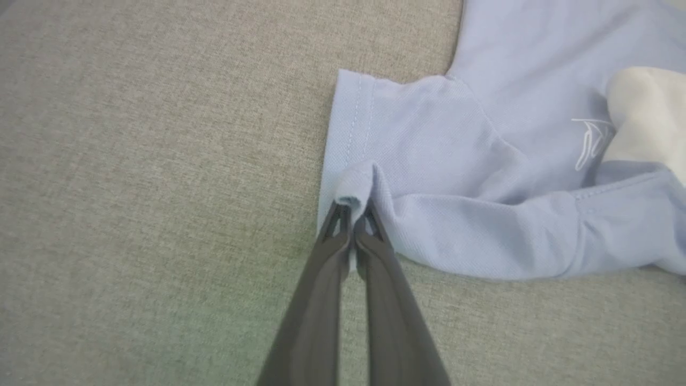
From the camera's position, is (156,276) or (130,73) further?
(130,73)

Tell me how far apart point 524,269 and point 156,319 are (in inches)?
6.39

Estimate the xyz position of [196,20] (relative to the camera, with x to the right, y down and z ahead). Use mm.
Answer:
(-79, -89, 140)

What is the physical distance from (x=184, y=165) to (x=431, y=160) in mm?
118

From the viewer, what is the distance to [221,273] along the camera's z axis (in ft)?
0.357

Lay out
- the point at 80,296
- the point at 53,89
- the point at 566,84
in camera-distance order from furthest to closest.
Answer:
the point at 566,84
the point at 53,89
the point at 80,296

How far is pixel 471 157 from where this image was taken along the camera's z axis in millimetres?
137

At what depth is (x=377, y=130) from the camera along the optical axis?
132mm

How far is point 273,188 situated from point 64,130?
3.94 inches

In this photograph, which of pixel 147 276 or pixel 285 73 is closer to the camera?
pixel 147 276

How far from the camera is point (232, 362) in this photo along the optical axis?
10.2cm

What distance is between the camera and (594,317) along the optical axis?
0.429 feet

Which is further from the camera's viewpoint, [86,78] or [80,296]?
[86,78]

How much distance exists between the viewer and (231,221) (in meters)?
0.114

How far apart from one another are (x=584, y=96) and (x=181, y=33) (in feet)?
0.788

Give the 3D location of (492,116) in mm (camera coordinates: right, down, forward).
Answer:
(84, -38, 145)

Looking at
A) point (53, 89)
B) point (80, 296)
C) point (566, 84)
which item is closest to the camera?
point (80, 296)

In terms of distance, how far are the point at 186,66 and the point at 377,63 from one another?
0.101m

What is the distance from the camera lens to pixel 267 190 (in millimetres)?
119

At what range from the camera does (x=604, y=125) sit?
15.2cm

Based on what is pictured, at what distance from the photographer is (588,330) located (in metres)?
0.128

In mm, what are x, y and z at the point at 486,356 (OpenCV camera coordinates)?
(67, 79, 118)

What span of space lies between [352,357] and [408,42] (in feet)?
0.560
